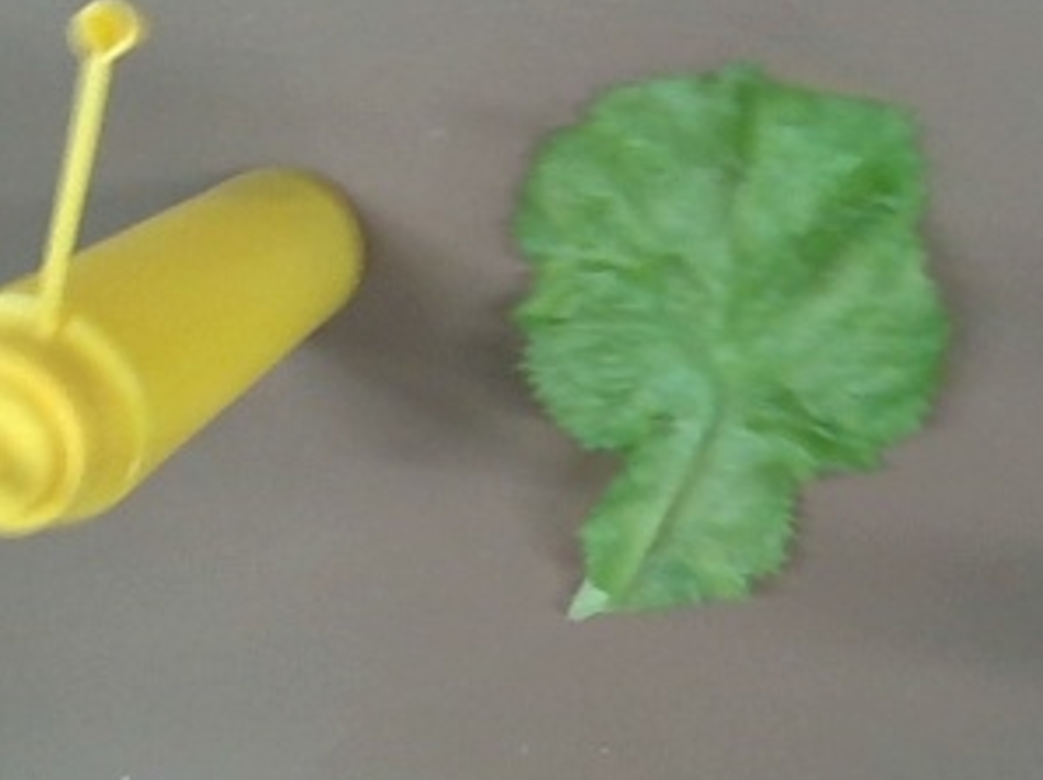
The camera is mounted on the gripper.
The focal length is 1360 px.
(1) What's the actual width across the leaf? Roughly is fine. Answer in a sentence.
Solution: I'd say 4 inches.
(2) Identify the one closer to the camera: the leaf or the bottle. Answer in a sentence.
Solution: That would be the bottle.
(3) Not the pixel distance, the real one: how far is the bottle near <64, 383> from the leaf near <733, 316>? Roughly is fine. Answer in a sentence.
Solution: I'd say 7 inches.
